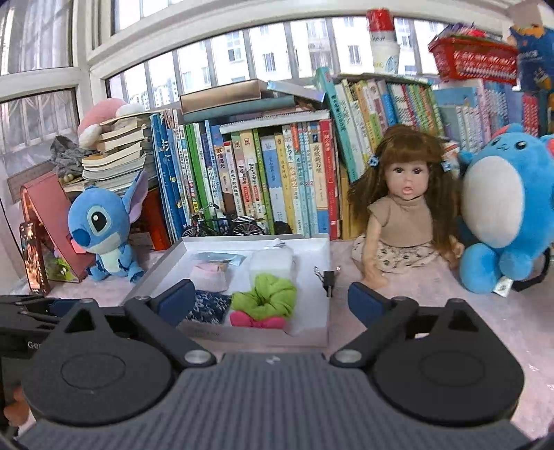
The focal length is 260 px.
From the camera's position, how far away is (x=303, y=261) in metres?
0.434

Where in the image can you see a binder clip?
[328,279]

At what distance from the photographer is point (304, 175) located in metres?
0.487

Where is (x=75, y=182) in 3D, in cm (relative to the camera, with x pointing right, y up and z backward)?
(-48.6, 9.5, -48.8)

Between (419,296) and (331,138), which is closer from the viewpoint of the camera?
(419,296)

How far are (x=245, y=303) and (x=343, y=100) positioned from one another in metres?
0.393

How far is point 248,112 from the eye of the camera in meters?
0.441

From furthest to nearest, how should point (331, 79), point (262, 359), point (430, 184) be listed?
1. point (331, 79)
2. point (430, 184)
3. point (262, 359)

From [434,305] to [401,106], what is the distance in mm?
364

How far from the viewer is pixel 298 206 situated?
515 mm

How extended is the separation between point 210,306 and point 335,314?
165 mm

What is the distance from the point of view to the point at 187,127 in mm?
458

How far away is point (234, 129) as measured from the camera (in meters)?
0.450

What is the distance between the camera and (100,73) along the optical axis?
2.001 feet

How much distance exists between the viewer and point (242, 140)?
466 millimetres

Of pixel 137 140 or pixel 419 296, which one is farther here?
pixel 137 140

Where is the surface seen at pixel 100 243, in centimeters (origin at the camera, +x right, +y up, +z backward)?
(-31.5, -4.0, -38.9)

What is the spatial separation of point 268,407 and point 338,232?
18.02 inches
